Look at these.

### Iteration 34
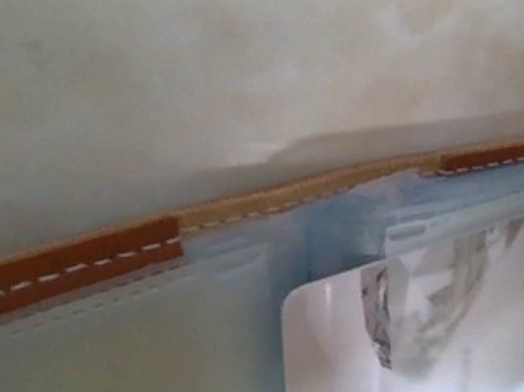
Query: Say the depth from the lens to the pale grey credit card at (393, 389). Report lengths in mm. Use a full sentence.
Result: In camera coordinates, the pale grey credit card at (393, 389) has a depth of 101 millimeters.
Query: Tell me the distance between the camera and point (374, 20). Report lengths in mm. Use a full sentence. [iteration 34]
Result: The z-distance from the camera to point (374, 20) is 96 millimeters.

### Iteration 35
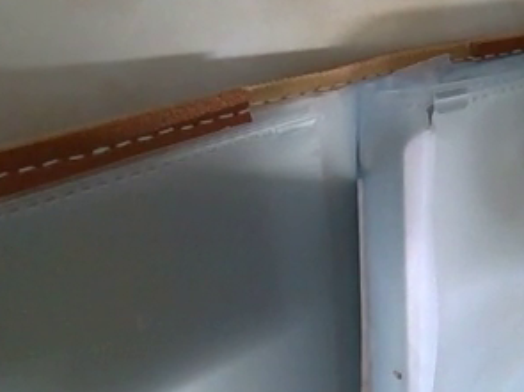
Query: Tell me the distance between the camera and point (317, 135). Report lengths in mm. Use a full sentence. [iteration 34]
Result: Looking through the camera, point (317, 135) is about 98 millimeters away.
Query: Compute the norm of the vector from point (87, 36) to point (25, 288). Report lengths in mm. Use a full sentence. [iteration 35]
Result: A straight line from point (87, 36) to point (25, 288) would be 34 millimeters long.
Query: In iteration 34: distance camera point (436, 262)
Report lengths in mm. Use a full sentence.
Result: Point (436, 262) is at a depth of 97 millimeters.
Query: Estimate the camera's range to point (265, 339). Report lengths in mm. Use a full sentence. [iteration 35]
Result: Looking through the camera, point (265, 339) is about 117 millimeters away.
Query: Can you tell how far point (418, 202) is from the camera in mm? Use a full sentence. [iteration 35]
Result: Measured from the camera, point (418, 202) is 111 millimeters away.
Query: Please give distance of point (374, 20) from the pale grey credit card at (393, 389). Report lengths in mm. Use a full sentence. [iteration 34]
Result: The distance separating point (374, 20) and the pale grey credit card at (393, 389) is roughly 53 millimeters.
